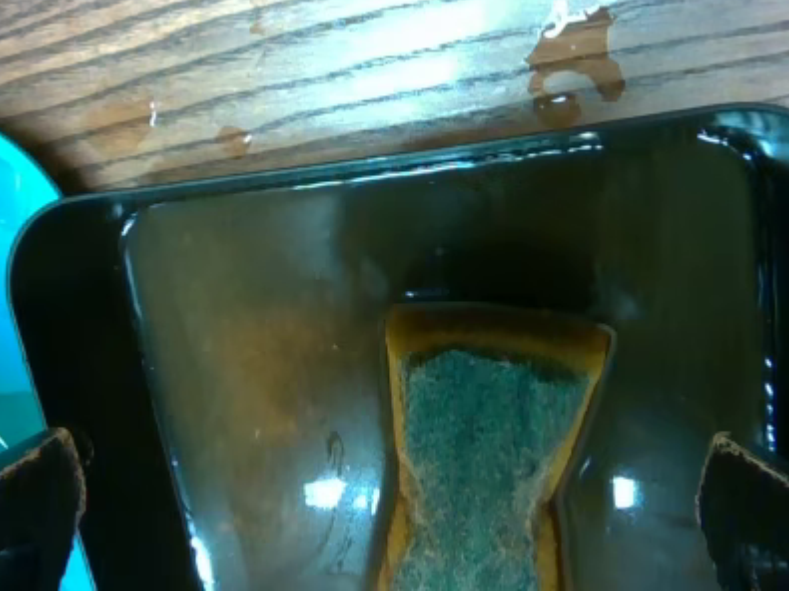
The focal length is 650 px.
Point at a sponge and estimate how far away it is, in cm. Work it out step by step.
Pixel: (494, 422)
Endpoints: (391, 446), (573, 453)
Size in pixels = √((573 − 391)² + (453 − 446)²) = 182 px
Real size ≈ 4.4 cm
Depth = focal length × real size / size in pixels = 650 × 4.4 / 182 = 15.7 cm
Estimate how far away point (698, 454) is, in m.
0.174
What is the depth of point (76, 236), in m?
0.175
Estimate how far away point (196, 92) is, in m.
0.180
